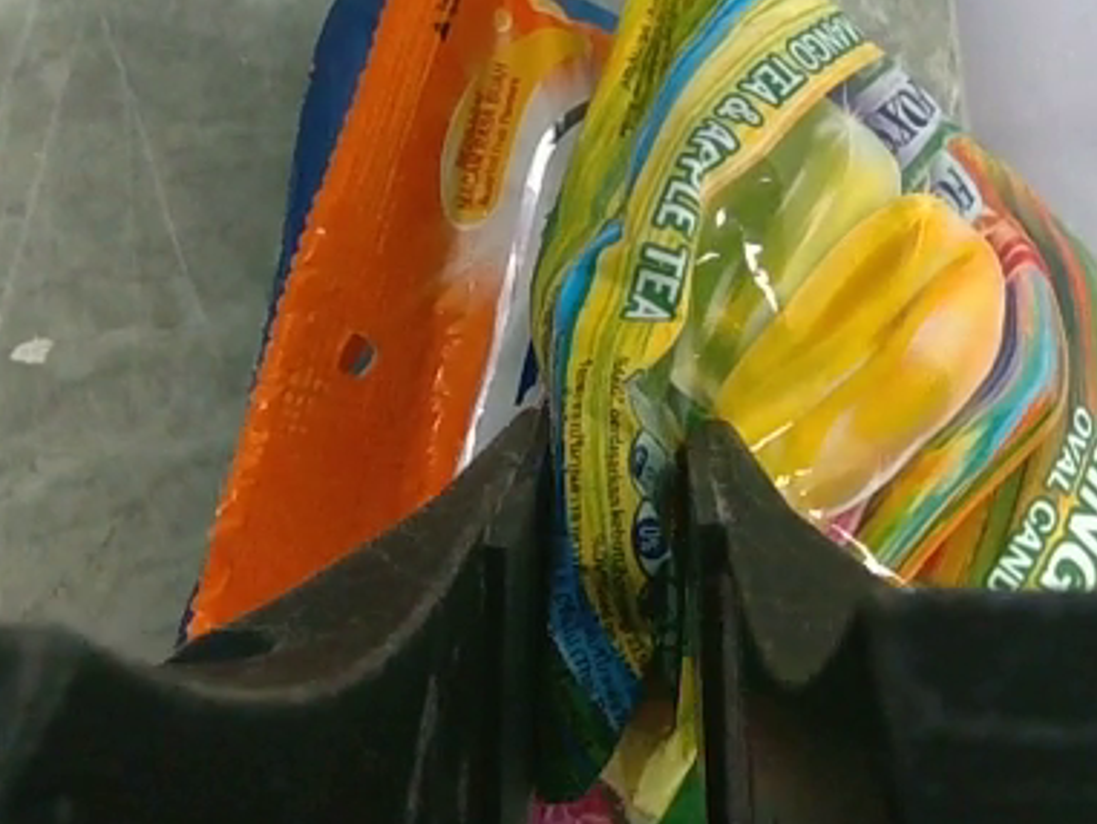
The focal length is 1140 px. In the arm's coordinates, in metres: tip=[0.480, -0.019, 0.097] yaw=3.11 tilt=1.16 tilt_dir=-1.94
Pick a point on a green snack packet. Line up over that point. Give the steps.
Green snack packet: pixel (879, 315)
Where the gripper would land: (367, 448)
Offset right in the picture ≈ 0.021 m
Offset up in the picture ≈ 0.016 m
Picture right, in the arm's axes = (cos(yaw), sin(yaw)) = (cos(3.11), sin(3.11)) = (-1.000, 0.032)
Picture up, in the arm's axes = (-sin(yaw), cos(yaw)) = (-0.032, -1.000)
Move = offset right · picture right + offset up · picture up = 0.021 · (-1.000, 0.032) + 0.016 · (-0.032, -1.000) = (-0.022, -0.015) m
New position = tip + move = (0.480, -0.019) + (-0.022, -0.015) = (0.458, -0.034) m
Distance to move = √((-0.022)² + (-0.015)²) = 0.027 m
Lined up to begin with (within 0.02 m)? 0.027 ≥ 0.02, so no
